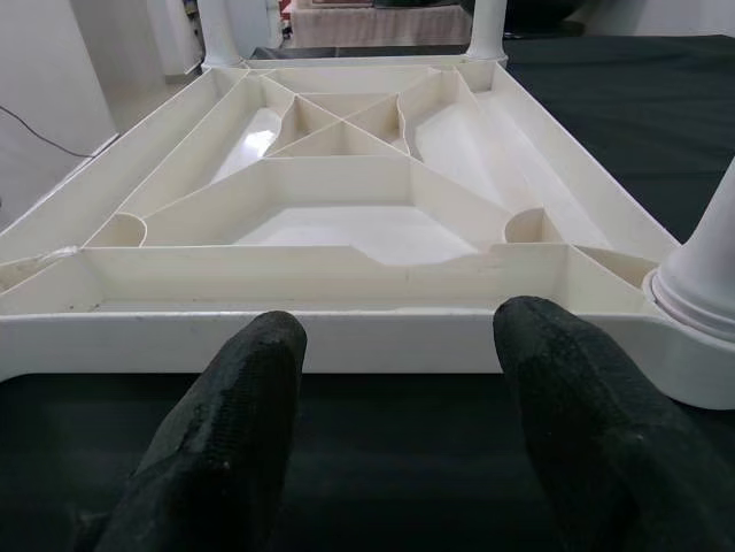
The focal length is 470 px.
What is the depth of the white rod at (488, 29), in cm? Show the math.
Actual span ≈ 3.5 cm
Opposite edges: (473, 29), (504, 30)
Apparent span = sqrt((504 - 473)^2 + (30 - 29)^2) = 31 px
Distance = focal length * actual span / apparent span = 470 * 3.5 / 31 = 53.1 cm
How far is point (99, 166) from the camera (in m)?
0.246
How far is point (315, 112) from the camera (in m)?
0.345
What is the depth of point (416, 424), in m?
0.158
